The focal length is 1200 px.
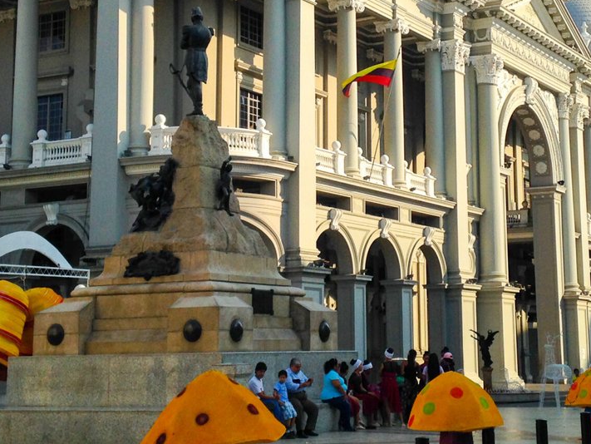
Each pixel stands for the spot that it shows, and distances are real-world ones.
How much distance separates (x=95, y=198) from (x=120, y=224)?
1086mm

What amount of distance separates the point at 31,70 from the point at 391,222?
43.5 feet

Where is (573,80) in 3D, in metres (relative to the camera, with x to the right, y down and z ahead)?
(13.56, -6.88, 57.72)

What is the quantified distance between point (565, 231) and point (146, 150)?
24.7 m

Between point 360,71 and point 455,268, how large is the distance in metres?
8.27

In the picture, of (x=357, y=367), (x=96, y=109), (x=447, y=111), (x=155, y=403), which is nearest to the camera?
(x=155, y=403)

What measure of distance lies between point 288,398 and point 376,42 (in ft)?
94.7

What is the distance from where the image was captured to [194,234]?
23.1 m

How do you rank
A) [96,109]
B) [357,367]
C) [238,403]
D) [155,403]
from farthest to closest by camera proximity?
[96,109] > [357,367] > [155,403] > [238,403]

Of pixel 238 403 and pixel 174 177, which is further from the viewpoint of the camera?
pixel 174 177

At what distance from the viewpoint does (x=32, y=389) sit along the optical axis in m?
22.7

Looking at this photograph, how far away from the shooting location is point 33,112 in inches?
1519

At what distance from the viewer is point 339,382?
22.6 m

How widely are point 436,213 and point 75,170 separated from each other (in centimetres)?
1475

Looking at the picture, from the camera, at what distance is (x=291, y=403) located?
21.2 metres

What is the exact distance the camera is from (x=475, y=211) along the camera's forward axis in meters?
47.2

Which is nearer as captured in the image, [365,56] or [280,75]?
[280,75]

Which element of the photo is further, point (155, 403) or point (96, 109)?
point (96, 109)

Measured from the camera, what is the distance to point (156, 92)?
3908 cm

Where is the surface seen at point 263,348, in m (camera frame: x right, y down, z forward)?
(-0.59, 2.37, 22.85)

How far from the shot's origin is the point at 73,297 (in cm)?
2423

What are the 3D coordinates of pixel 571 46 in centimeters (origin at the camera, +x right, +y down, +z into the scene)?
(1326, -843, 5683)

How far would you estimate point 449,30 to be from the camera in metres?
46.9
